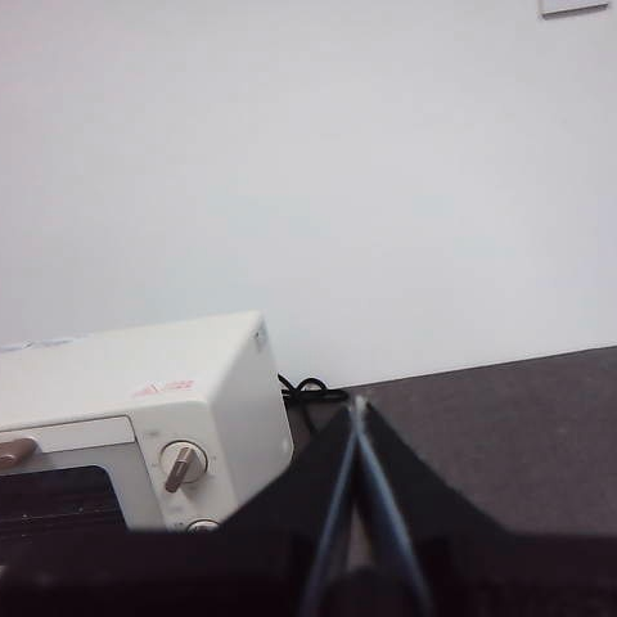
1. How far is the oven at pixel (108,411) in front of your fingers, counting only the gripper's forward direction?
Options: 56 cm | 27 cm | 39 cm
27 cm
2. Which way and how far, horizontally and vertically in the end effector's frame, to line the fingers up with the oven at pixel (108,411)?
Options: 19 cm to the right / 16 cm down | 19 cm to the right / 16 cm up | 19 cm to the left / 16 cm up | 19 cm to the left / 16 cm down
19 cm to the left / 16 cm down
